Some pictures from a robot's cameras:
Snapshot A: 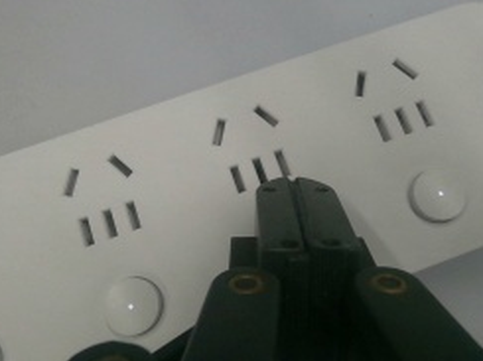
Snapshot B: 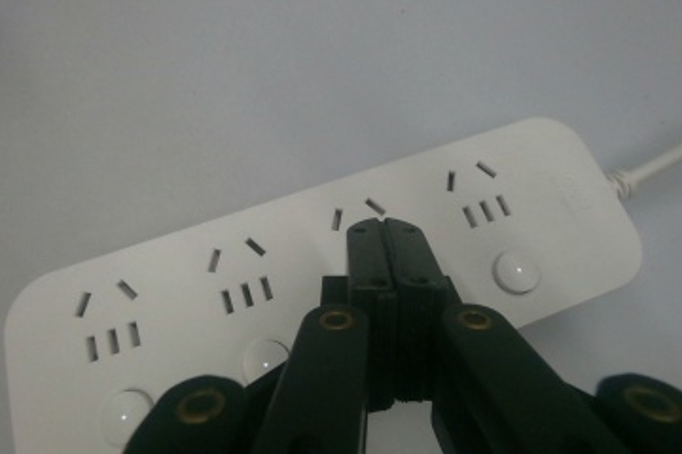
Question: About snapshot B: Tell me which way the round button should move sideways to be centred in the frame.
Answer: Left

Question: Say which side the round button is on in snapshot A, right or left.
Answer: Left

